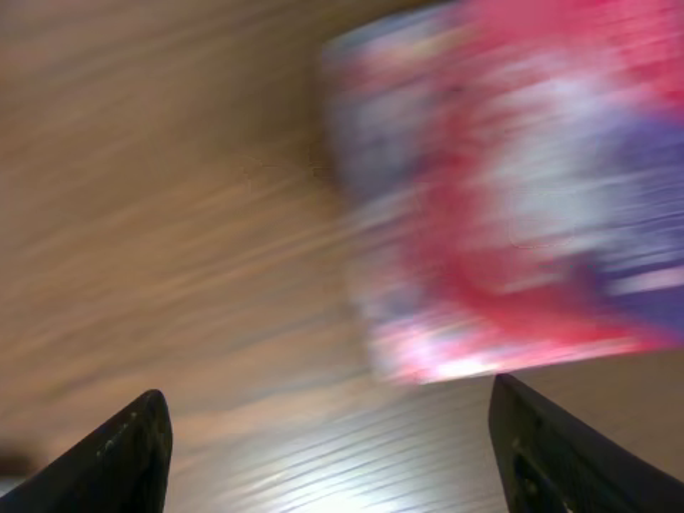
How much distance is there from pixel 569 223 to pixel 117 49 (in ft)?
0.71

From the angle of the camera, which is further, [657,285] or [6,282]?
[6,282]

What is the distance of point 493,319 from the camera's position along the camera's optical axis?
0.15 meters

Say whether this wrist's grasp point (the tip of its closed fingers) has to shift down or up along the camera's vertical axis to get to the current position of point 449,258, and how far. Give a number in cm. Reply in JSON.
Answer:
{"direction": "up", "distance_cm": 3.4}

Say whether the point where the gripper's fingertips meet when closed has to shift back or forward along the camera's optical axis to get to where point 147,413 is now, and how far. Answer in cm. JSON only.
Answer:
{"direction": "back", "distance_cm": 1.7}

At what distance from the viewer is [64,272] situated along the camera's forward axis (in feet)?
0.72

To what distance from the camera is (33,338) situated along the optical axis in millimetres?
220

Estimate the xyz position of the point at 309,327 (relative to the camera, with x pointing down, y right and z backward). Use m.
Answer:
(0.032, -0.015, -0.211)

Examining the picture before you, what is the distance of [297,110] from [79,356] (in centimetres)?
15.9

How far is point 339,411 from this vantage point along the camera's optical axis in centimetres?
20.9

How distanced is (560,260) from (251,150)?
0.14m

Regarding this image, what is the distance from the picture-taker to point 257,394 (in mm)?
212

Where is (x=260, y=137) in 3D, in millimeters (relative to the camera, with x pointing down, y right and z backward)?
(-56, -39, -215)

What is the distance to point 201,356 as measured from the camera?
0.21 m

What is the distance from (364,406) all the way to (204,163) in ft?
0.44

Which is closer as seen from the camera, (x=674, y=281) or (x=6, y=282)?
(x=674, y=281)

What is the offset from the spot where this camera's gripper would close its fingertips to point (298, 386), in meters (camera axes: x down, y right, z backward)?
(0.025, -0.015, -0.116)

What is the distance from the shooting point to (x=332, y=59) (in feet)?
0.70

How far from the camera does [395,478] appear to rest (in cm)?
20.7

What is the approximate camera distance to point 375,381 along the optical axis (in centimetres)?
20.9

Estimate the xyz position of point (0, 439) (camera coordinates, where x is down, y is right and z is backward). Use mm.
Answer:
(91, -170, -220)

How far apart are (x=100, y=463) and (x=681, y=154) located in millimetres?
169

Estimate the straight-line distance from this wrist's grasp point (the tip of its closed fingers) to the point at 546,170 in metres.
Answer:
0.10

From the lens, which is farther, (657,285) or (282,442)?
(282,442)

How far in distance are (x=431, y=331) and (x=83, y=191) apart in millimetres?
179
